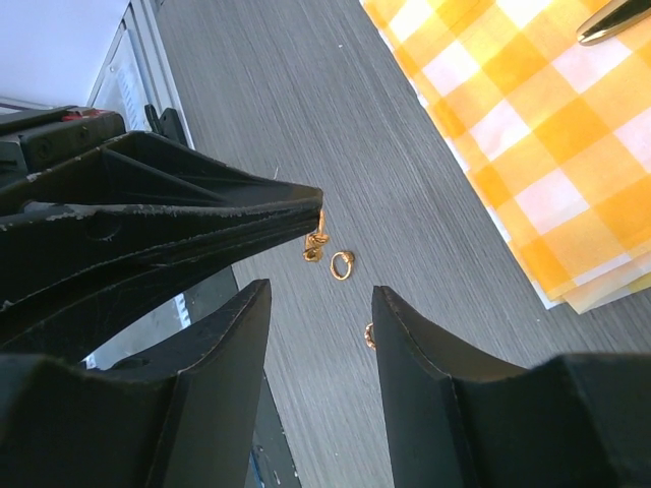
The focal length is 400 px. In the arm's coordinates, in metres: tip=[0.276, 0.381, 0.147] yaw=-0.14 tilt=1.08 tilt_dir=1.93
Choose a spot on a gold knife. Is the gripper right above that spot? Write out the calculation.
Gold knife: pixel (611, 22)
Where the gripper would land: (461, 275)
Error right in the image ≈ 0.078 m
Error up in the image ≈ 0.124 m
Image right, in the arm's axes = (cos(yaw), sin(yaw)) = (cos(-0.14), sin(-0.14)) = (0.990, -0.140)
Image up, in the arm's axes = (-sin(yaw), cos(yaw)) = (0.140, 0.990)
Move = error right × image right + error up × image up = 0.078 × (0.990, -0.140) + 0.124 × (0.140, 0.990) = (0.095, 0.112) m
New position = tip + move = (0.276, 0.381) + (0.095, 0.112) = (0.371, 0.493) m
Length of the move = √(0.095² + 0.112²) = 0.147 m
Lined up (within 0.02 m)? 0.147 ≥ 0.02, so no
